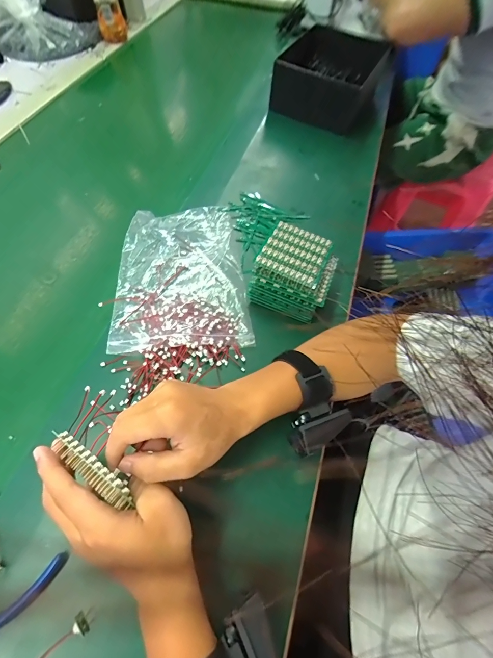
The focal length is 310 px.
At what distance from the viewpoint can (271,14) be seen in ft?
3.304

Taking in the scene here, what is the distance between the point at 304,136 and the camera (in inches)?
26.82

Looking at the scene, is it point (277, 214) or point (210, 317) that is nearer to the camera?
point (210, 317)

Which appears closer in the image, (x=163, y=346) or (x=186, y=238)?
(x=163, y=346)

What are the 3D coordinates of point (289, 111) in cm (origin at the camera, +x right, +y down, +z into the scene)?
(10.2, -51.3, 73.4)

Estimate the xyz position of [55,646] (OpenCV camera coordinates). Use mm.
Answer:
(-157, 259, 254)

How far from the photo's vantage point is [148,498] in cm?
23.8

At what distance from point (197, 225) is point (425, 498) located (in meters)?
0.506

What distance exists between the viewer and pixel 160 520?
23.0cm

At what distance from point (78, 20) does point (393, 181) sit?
1057 mm

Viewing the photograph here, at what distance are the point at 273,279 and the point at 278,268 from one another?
1.6 cm

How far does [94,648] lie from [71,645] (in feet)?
0.061

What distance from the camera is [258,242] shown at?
48.4cm

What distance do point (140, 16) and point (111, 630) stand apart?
129.7 centimetres

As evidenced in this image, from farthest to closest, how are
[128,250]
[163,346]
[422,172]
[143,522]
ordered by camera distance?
[422,172] > [128,250] > [163,346] > [143,522]

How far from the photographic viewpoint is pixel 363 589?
408 mm

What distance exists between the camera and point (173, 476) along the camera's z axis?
245 millimetres

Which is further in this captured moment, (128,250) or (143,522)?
(128,250)

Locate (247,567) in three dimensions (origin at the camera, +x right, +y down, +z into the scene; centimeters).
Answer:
(0.1, 22.5, 29.3)

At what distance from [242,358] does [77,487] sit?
211 mm

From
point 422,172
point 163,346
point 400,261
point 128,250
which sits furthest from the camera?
point 422,172

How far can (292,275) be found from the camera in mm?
372

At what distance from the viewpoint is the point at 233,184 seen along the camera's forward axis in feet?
1.837
